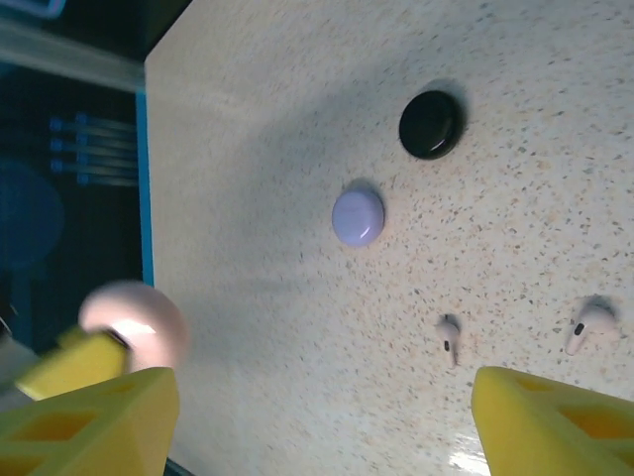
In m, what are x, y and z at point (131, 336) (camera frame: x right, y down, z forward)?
(-0.081, 0.041, 0.166)

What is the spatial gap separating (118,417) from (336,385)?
12.37 inches

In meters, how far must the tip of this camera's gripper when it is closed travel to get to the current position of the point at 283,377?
0.345

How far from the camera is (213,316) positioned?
526mm

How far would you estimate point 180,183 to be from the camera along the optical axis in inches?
23.74

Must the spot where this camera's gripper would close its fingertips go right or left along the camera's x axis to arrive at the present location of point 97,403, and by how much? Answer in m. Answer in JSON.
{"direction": "left", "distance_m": 0.043}

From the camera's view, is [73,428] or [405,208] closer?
[73,428]

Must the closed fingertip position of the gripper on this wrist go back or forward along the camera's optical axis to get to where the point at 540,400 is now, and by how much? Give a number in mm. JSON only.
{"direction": "back", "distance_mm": 22}

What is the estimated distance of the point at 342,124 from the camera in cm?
35.8

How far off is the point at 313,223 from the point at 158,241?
0.387 metres

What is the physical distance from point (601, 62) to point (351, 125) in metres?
0.187

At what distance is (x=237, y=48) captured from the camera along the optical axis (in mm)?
489

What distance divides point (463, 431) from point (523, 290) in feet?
0.363

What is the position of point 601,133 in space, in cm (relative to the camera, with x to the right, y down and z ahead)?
(15.9, -6.1, 21.6)

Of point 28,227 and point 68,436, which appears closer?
point 68,436

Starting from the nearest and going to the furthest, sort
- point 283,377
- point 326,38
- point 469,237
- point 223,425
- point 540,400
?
point 540,400, point 469,237, point 326,38, point 283,377, point 223,425

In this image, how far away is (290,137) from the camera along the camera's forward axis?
41.2 centimetres

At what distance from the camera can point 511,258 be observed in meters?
0.250

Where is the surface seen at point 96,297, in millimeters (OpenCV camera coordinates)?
(-98, 24, 170)

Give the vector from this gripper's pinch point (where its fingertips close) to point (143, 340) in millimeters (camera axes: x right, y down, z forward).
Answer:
(-77, 8, 73)

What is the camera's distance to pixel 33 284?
0.620m

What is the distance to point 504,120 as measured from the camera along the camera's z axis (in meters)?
0.254

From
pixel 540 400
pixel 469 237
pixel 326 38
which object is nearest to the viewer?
pixel 540 400

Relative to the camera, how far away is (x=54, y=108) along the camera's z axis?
0.672m

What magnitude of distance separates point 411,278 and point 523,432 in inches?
9.25

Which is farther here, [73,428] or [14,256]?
[14,256]

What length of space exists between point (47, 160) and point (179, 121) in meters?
0.255
